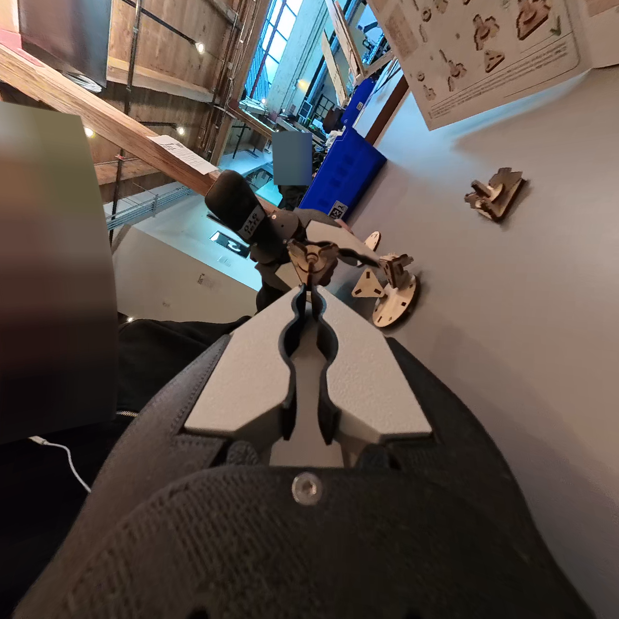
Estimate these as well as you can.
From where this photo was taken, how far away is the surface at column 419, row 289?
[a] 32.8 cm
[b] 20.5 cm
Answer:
b
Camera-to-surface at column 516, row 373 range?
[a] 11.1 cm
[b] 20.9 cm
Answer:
a
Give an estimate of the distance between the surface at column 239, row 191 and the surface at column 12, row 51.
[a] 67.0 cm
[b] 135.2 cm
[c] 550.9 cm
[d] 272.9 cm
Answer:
d
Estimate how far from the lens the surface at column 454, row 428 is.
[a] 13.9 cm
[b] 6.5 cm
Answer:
b
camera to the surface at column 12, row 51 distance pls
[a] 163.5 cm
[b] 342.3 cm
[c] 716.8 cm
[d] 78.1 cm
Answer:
a
